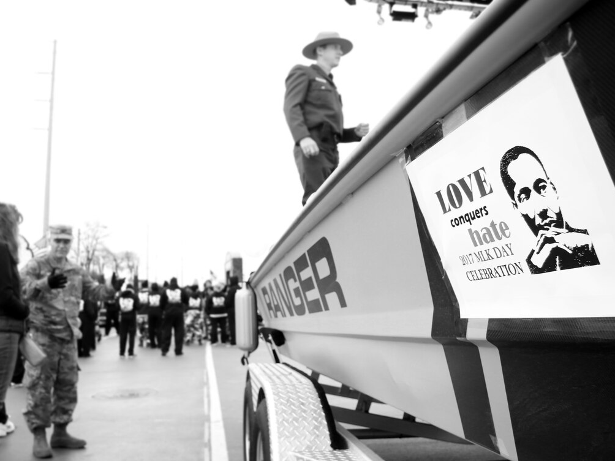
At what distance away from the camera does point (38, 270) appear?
476 cm

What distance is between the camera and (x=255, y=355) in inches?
457

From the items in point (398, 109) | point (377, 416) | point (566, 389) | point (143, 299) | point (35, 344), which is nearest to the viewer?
point (566, 389)

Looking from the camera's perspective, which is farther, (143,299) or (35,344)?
(143,299)

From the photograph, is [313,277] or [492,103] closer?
[492,103]

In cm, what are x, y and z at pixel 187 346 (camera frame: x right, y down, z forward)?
(-348, 336, 1543)

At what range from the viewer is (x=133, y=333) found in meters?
12.1

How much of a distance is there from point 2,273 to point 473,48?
3.84 m

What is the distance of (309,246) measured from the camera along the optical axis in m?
2.35

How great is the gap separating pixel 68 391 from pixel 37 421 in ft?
1.07

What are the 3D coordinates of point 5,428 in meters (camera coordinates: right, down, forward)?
(-3.03, 1.99, 5.35)

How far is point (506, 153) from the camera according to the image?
1013 mm

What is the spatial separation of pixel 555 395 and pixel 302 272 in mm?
1625

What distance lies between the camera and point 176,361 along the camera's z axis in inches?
450

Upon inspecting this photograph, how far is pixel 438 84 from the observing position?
3.69ft

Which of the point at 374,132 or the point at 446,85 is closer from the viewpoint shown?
the point at 446,85

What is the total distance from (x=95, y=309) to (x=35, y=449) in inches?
345

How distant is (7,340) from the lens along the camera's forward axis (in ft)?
12.6

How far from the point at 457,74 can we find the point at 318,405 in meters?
1.80

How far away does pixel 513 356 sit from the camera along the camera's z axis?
3.61 ft

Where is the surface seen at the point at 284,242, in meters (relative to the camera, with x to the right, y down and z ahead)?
(-0.12, 0.06, 2.68)

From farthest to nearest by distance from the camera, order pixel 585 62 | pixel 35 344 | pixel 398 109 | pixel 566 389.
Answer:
pixel 35 344
pixel 398 109
pixel 566 389
pixel 585 62

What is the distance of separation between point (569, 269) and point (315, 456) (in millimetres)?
1529
